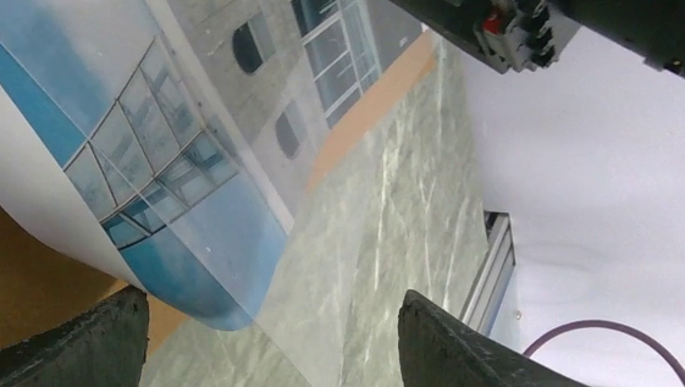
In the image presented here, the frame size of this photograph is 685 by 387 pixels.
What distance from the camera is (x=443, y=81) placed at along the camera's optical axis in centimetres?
39.1

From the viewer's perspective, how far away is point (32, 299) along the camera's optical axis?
0.439 feet

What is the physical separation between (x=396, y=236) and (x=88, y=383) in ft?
0.839

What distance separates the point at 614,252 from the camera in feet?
1.759

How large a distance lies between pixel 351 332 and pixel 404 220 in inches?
3.49

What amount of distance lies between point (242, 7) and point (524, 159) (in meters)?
0.377

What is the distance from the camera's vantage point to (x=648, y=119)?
440mm

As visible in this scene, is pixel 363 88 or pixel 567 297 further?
pixel 567 297

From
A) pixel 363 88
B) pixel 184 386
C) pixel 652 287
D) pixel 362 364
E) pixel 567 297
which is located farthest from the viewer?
pixel 567 297

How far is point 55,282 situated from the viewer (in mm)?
140

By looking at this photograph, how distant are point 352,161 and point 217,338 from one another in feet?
0.400

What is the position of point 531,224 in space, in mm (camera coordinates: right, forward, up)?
(193, 558, -32)

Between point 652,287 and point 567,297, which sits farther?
point 567,297

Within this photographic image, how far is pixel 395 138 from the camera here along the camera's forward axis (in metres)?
0.327

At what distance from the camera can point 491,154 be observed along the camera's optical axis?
20.65 inches

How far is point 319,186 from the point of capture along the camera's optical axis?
257mm

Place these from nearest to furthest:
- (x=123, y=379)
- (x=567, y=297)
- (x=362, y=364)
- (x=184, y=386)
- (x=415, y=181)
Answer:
(x=123, y=379) < (x=184, y=386) < (x=362, y=364) < (x=415, y=181) < (x=567, y=297)

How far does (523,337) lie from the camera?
654mm

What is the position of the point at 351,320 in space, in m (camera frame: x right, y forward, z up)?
(0.004, 0.295, -0.072)

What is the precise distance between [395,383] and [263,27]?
25.0 centimetres

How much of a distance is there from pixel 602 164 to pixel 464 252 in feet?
0.472

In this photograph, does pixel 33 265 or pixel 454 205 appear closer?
pixel 33 265

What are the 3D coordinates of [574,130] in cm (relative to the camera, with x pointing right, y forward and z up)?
(19.6, 47.3, 5.3)
